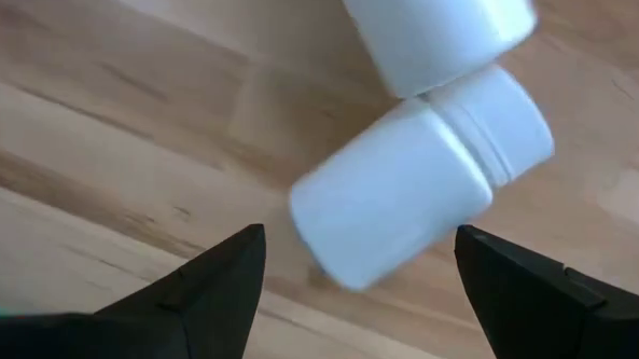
1. Which lies at a shorter distance from the camera: pixel <568, 346> or pixel <42, 73>? Reply in plain English.
Pixel <568, 346>, it seems.
2. distance camera pixel <390, 314>
[inches] Reply in plain English.
6.0 in or so.
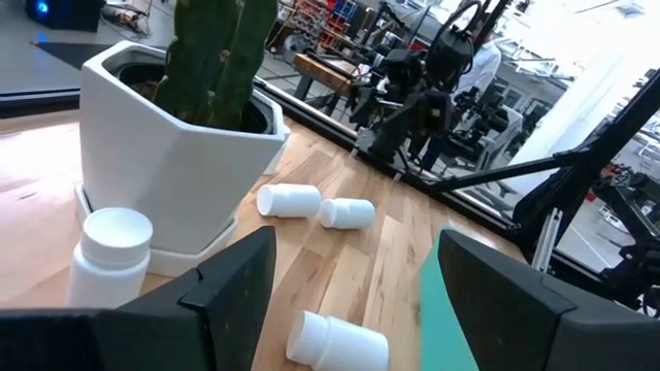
3. Which lies at a shorter distance from the camera: pixel <322, 280> or pixel <576, 14>? Reply in plain English.
Pixel <322, 280>, it seems.
4. distance camera pixel <556, 215>
[inches] Reply in plain English.
27.1 in or so.
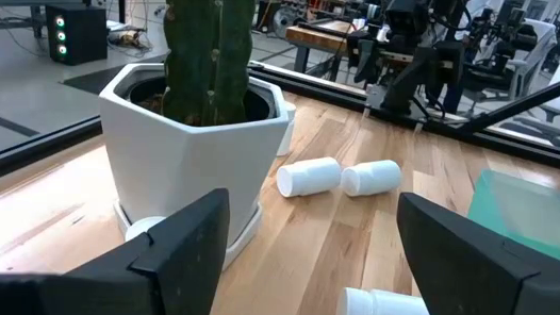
5. Which lies at a shorter distance from the camera: pixel <59, 285> or pixel <117, 259>? Reply in plain English.
Pixel <59, 285>, it seems.
6. distance camera pixel <181, 67>
[inches] Reply in plain English.
8.9 in or so.
